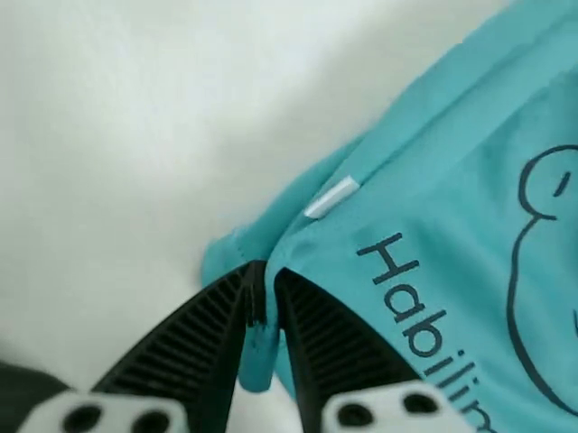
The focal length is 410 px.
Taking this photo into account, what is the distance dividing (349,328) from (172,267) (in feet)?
0.334

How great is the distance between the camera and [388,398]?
0.247ft

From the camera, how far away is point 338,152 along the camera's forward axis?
0.154 meters

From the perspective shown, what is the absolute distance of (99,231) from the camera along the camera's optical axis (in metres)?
0.179

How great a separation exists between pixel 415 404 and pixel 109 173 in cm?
14.9

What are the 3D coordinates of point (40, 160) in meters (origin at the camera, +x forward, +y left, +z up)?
(0.178, 0.107, 0.025)

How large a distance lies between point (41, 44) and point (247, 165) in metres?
0.100

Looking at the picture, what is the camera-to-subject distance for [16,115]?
17.7cm

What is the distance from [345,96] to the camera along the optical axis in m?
0.155

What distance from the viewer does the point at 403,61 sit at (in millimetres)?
150

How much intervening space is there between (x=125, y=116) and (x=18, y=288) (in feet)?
0.315

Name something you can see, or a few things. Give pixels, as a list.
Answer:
- small white tag (330, 195)
- teal shirt (434, 208)

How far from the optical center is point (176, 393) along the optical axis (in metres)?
0.081

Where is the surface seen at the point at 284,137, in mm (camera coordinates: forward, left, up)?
(161, 1, 32)

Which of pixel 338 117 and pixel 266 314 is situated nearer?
pixel 266 314

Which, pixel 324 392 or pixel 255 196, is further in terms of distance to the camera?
pixel 255 196

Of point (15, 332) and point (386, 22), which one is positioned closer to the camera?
point (386, 22)

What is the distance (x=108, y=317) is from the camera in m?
0.185
